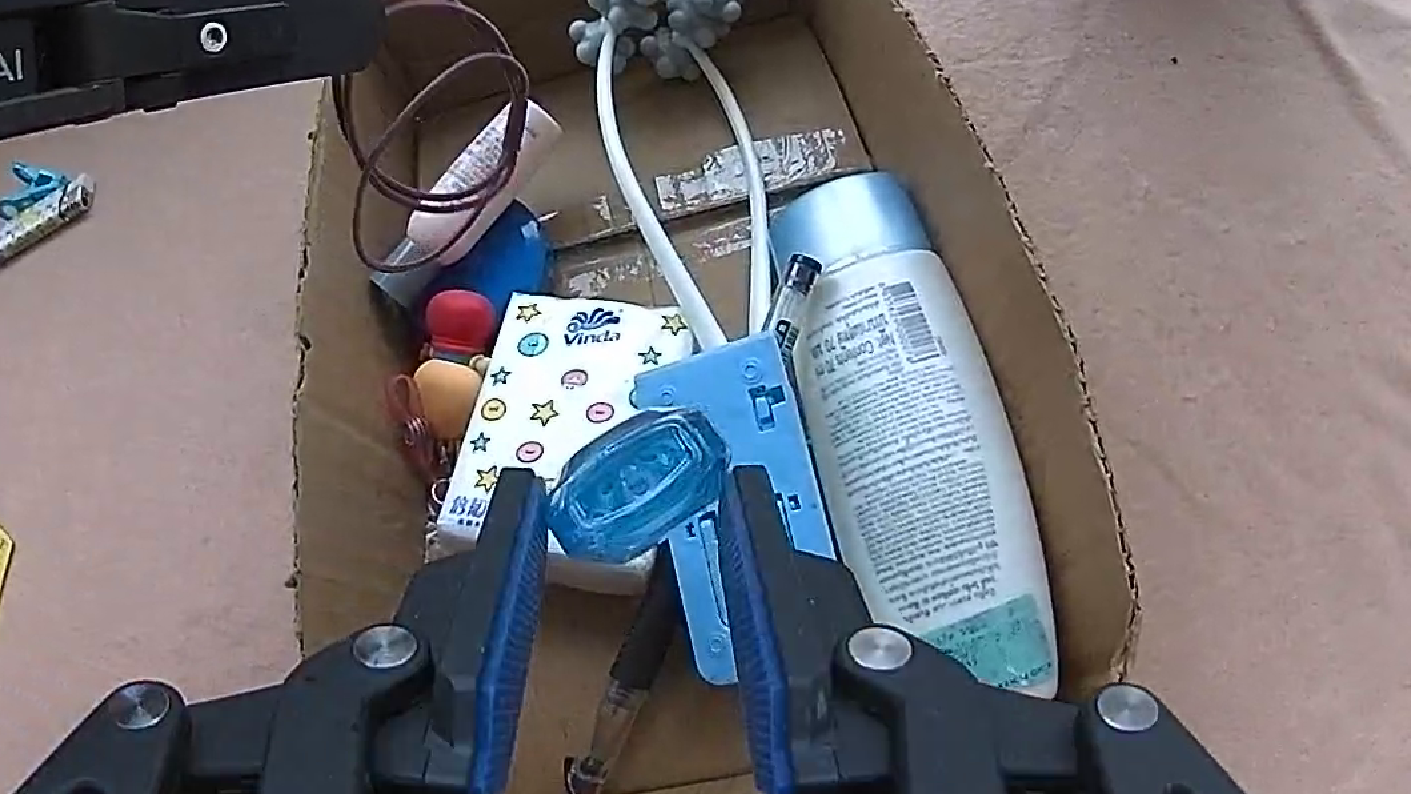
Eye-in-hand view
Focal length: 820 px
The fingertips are 9.0 centimetres off the table.
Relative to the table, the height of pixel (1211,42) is 0.0 centimetres.
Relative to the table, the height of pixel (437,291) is 2.6 centimetres.
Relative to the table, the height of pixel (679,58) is 1.9 centimetres.
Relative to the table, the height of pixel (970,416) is 3.9 centimetres.
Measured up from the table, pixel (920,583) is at 3.7 centimetres.
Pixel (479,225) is 3.2 centimetres above the table.
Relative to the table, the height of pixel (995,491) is 3.9 centimetres.
